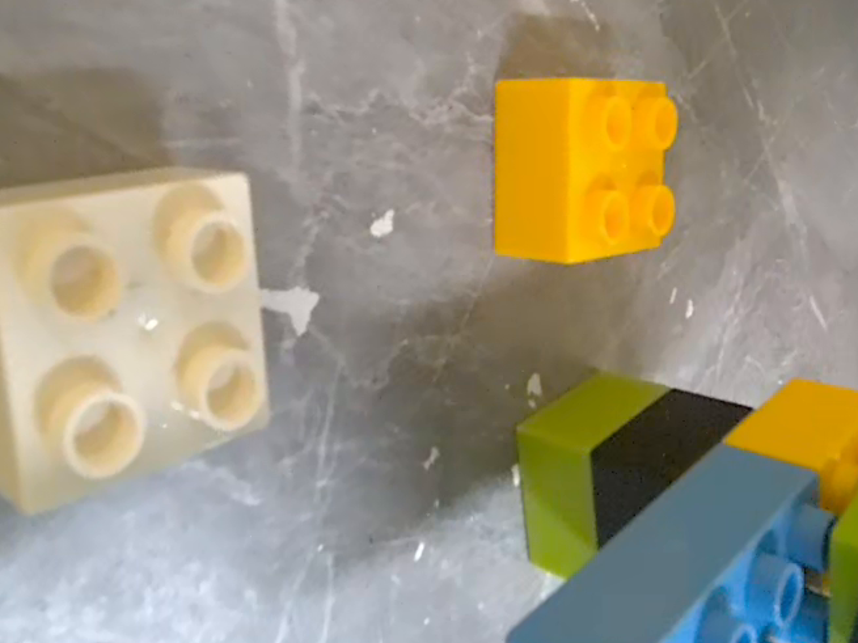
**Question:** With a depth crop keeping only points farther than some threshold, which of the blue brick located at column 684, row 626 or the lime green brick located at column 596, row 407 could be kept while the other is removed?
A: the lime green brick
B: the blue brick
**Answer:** A

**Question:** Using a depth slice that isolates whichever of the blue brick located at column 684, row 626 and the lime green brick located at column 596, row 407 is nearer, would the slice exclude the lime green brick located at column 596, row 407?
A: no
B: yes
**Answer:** B

